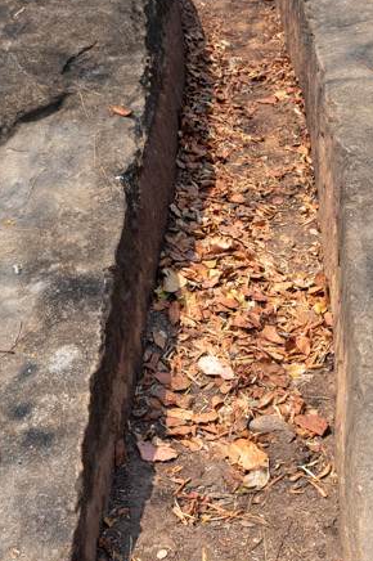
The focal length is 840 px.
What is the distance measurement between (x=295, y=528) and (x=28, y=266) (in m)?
1.27

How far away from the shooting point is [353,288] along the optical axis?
9.31ft

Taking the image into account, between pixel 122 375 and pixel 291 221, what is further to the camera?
pixel 291 221

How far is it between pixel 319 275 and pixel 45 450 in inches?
64.1

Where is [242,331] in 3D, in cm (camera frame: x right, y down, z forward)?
(22, 20, 338)

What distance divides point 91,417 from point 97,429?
0.06 meters

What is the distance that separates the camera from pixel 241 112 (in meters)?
4.91

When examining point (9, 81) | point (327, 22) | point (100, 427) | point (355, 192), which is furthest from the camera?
point (327, 22)

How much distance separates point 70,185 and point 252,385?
1.07 meters

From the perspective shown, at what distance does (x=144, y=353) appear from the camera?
326 centimetres

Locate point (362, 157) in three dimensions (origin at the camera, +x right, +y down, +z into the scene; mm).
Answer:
(719, -503, 3416)

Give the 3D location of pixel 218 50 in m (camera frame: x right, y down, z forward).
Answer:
(0.21, -1.52, 5.53)

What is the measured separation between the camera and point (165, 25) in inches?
191

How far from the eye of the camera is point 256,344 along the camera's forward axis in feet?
10.9

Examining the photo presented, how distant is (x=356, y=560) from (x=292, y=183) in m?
2.43

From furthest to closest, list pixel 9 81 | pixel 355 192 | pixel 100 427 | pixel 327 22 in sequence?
pixel 327 22 > pixel 9 81 > pixel 355 192 > pixel 100 427

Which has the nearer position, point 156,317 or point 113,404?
point 113,404

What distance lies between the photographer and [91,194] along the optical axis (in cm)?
333

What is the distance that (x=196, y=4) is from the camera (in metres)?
6.03

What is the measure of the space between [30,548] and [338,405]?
1173 mm

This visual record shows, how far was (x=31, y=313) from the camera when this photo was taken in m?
2.84

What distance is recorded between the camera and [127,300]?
3108 mm

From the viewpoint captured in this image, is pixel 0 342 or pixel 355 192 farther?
pixel 355 192
